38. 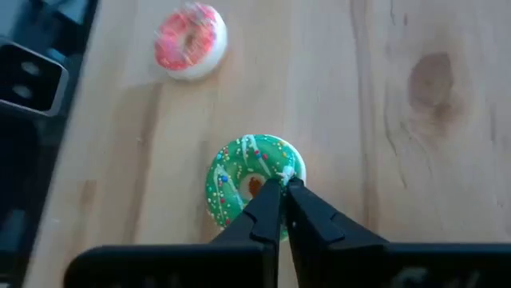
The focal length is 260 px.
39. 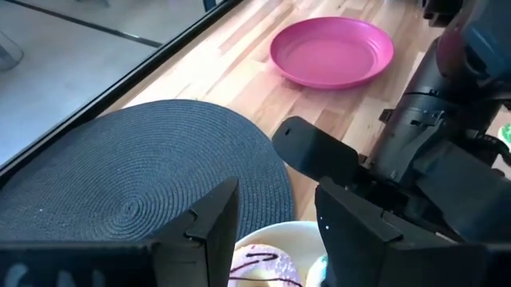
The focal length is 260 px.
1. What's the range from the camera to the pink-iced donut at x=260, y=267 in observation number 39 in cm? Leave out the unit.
23.1
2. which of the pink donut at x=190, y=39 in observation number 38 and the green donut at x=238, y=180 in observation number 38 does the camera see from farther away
pink donut
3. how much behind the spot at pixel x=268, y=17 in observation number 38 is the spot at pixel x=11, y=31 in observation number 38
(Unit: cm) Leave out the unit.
3.0
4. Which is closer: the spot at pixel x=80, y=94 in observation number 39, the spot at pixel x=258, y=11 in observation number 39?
spot at pixel x=258, y=11 in observation number 39
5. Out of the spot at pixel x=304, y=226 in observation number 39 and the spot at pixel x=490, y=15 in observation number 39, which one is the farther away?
spot at pixel x=304, y=226 in observation number 39
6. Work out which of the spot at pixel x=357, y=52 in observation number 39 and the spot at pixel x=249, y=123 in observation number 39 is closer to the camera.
spot at pixel x=249, y=123 in observation number 39
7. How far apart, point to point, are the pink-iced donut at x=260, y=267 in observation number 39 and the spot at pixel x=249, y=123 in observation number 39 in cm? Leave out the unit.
21.6
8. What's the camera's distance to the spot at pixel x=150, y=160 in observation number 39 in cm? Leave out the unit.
36.4
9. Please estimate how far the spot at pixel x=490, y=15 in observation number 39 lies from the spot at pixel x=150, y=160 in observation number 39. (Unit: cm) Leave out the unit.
36.7
